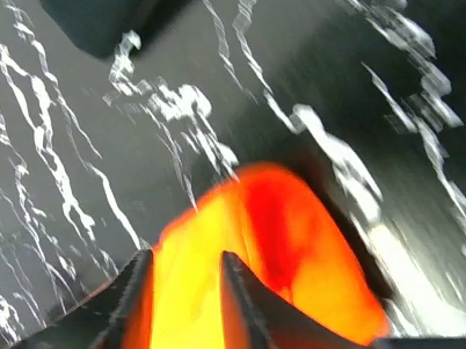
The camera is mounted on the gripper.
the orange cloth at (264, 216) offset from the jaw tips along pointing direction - 4.1 cm
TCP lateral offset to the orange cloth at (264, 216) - 3.4 cm to the right
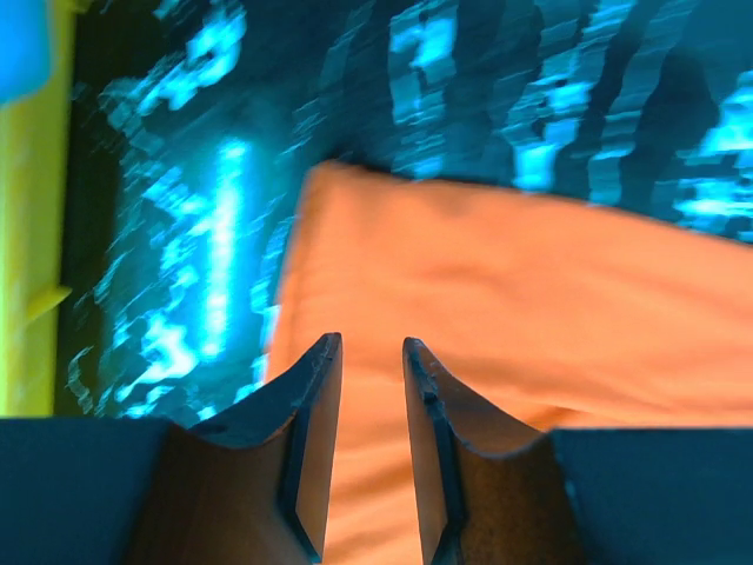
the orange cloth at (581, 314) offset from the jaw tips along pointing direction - 6.8 cm
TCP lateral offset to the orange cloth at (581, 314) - 11.2 cm to the right
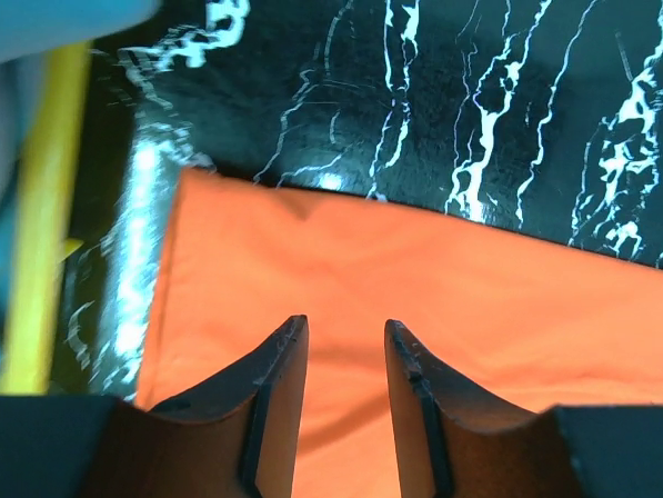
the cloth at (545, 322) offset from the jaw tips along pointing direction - 8.8 cm
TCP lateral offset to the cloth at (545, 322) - 13.8 cm to the right
